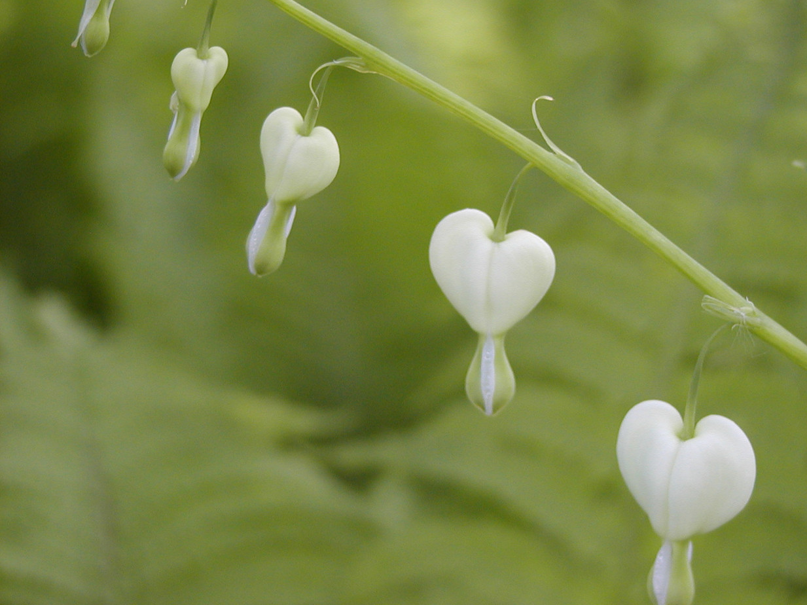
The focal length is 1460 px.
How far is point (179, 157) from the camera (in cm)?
20.8
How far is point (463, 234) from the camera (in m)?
0.205
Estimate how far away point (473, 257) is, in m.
0.202
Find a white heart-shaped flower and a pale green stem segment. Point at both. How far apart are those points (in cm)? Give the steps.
White heart-shaped flower: at (684, 469), depth ≈ 18.6 cm
Pale green stem segment: at (695, 387), depth ≈ 18.2 cm
Offset across the image ≈ 1.1 cm
Depth offset = 18.6 - 18.2 = 0.4 cm
Distance = sqrt(offset across the image^2 + depth offset^2) = sqrt(1.1^2 + 0.4^2) = 1.2 cm
